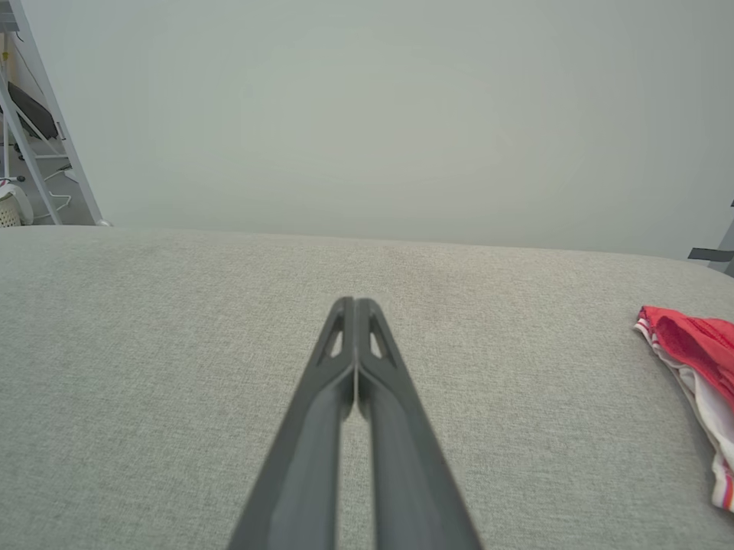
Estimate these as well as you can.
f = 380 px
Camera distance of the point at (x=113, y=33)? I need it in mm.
502 mm.
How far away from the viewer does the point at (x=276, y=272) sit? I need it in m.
0.375 m.
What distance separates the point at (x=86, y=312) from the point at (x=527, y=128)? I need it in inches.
22.5 in.
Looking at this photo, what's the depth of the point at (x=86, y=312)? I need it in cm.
31.6 cm.
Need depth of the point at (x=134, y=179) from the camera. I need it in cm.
61.5 cm.
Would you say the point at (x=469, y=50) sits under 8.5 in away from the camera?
No.
